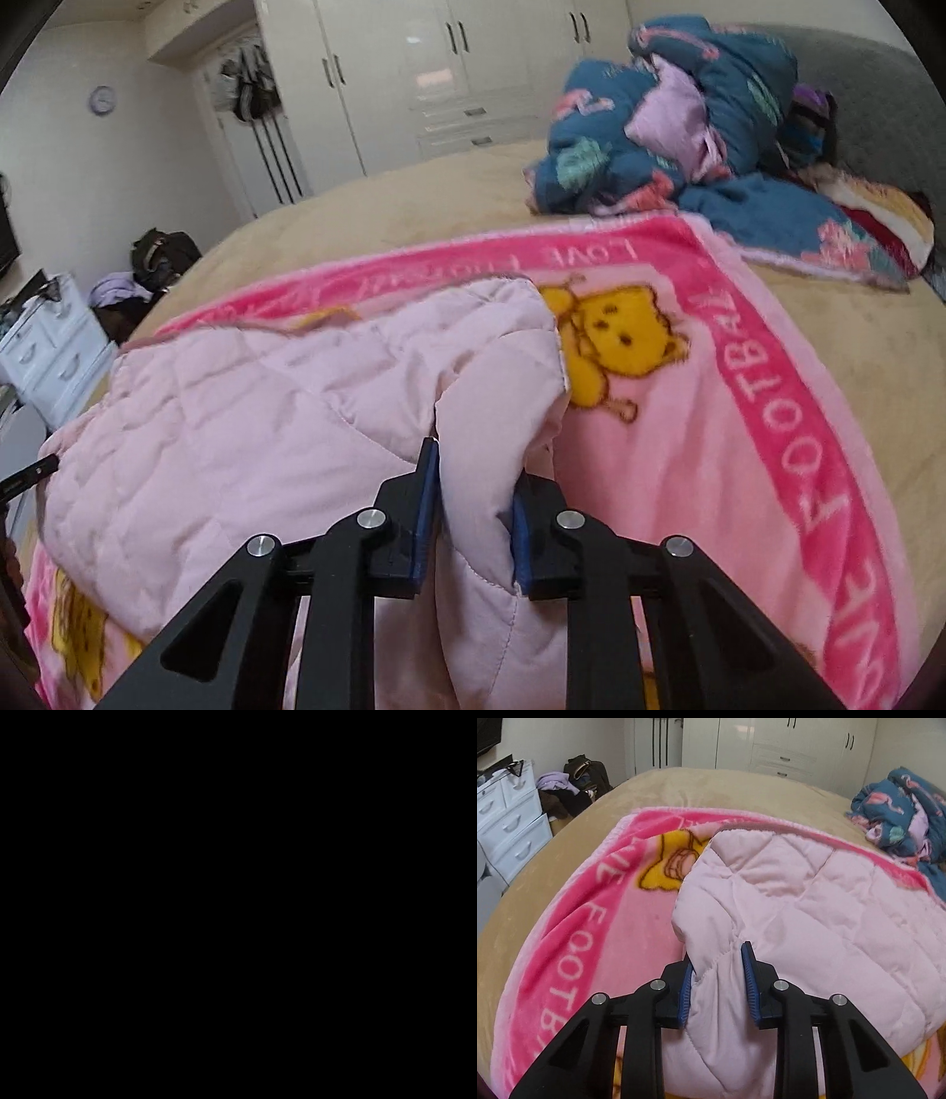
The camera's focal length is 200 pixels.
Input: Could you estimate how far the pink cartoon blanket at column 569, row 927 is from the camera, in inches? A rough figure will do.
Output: 9 inches.
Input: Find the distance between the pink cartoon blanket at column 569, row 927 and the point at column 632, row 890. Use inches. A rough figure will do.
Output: 5 inches.
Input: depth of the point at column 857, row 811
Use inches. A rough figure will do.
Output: 29 inches.
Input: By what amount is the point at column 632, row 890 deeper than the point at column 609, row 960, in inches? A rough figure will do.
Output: 3 inches.
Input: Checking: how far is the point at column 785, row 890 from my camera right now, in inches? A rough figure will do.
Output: 7 inches.
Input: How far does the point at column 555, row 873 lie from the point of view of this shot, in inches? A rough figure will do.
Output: 13 inches.
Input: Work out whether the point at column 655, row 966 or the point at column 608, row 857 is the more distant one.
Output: The point at column 608, row 857.
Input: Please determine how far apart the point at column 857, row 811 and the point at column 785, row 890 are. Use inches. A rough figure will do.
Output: 41 inches.
